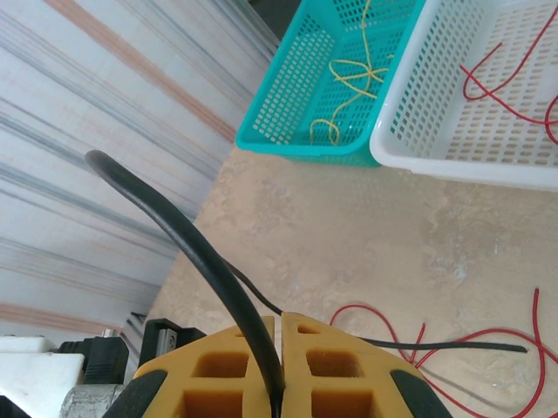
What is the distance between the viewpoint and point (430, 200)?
43.4 centimetres

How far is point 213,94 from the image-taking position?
80.5 cm

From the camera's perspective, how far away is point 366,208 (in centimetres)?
49.0

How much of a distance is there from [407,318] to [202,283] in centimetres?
38.8

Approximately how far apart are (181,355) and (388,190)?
44.9 cm

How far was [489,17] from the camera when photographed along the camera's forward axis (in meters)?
0.479

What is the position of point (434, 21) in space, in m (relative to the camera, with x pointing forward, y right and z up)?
(0.430, 0.199, 0.235)

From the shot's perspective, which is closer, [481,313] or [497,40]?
[481,313]

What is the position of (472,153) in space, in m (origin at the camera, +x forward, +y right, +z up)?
(0.418, 0.239, 0.065)

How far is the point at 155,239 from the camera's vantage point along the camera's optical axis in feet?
2.533

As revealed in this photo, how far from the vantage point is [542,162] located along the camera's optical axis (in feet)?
1.198

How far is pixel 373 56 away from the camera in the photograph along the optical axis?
606mm

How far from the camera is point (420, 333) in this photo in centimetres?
37.2

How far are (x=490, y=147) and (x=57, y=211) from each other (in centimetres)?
70.6

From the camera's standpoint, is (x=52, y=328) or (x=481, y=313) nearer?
(x=481, y=313)

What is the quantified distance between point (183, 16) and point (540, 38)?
2.083ft

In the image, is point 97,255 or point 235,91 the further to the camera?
point 235,91

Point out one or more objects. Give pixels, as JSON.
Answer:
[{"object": "black cable", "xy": [187, 235]}]
